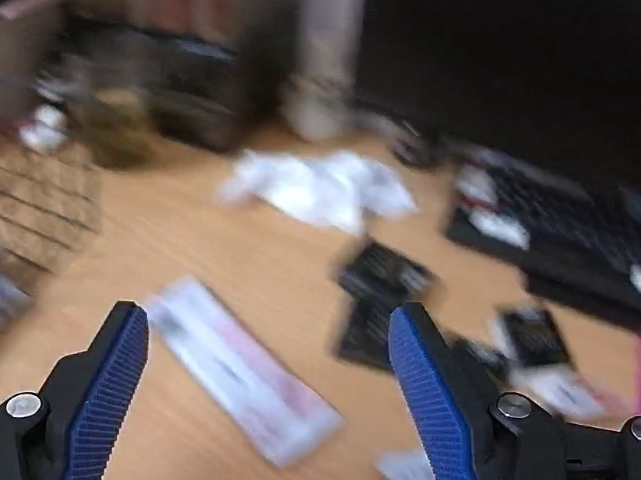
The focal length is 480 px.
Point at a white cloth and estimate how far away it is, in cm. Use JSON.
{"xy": [331, 191], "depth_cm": 41.1}
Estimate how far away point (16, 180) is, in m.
0.439
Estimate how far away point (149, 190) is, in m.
0.439
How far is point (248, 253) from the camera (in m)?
0.378
